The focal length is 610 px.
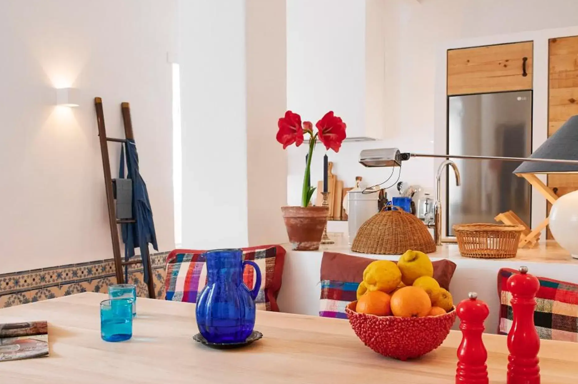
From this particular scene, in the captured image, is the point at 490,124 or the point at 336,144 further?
the point at 490,124

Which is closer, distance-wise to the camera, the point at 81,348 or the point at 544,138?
the point at 81,348

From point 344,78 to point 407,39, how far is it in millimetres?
783

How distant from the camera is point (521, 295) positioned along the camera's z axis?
1122 millimetres

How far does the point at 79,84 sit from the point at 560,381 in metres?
4.17

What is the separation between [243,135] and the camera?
108 inches

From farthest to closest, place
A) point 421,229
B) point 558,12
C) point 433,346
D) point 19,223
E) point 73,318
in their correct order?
point 558,12 > point 19,223 > point 421,229 > point 73,318 > point 433,346

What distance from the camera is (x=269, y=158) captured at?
2.91m

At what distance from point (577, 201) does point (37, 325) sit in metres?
1.76

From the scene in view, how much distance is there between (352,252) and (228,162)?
2.33 feet

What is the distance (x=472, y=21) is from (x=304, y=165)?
6.82ft

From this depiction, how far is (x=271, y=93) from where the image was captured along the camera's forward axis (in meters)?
2.94

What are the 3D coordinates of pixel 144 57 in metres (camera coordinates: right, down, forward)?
(-1.21, -1.12, 5.17)

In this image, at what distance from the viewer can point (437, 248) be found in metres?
2.64

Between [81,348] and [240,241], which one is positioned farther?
[240,241]

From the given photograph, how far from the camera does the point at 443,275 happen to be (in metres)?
2.09

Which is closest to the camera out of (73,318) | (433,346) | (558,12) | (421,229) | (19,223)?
(433,346)

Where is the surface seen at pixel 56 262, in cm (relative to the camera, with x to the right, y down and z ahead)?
(-167, 51, 439)

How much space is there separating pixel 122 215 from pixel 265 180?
2289 mm

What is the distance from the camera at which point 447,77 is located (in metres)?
4.75

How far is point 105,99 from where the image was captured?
4809 millimetres

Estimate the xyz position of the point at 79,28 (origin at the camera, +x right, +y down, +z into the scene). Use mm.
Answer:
(-1549, -1203, 4589)

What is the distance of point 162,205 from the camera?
5307mm
